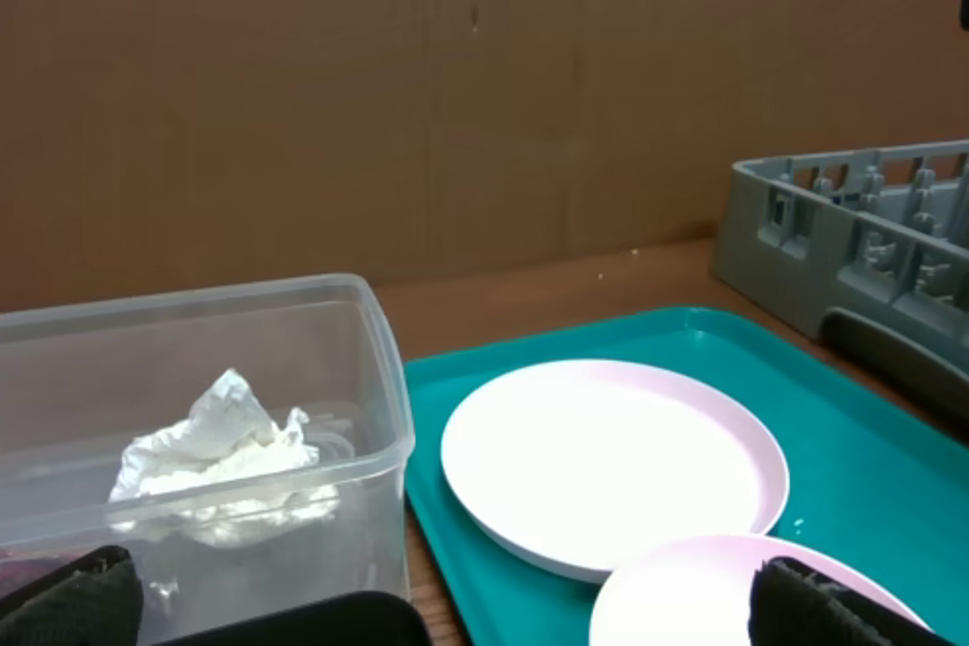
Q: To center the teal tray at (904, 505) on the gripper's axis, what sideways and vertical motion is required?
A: Right by 24.1 cm, then down by 14.6 cm.
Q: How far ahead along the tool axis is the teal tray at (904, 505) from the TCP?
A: About 19.7 cm.
